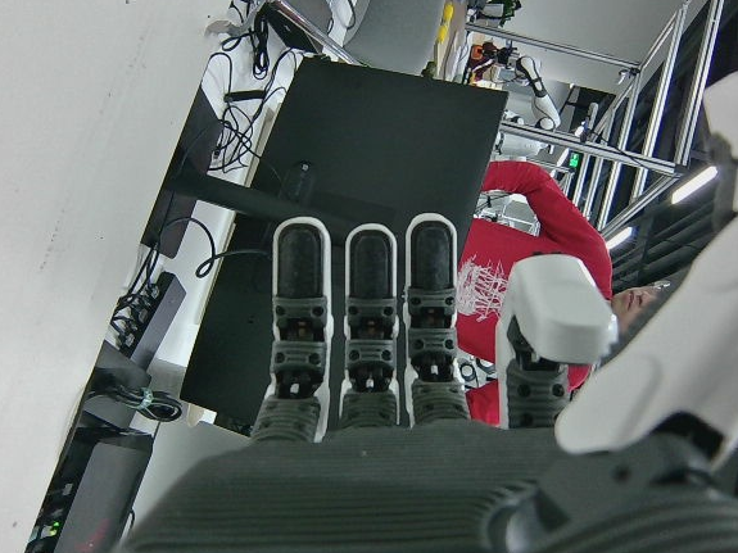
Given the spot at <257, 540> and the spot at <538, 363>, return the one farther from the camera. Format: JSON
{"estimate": "spot at <538, 363>"}

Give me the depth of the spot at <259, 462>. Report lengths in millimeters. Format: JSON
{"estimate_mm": 113}

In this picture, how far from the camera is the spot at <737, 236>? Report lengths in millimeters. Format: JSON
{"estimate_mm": 107}

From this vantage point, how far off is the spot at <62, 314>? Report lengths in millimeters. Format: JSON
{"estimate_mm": 576}

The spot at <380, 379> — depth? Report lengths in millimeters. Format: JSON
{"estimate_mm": 213}

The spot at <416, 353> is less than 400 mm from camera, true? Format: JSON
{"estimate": true}

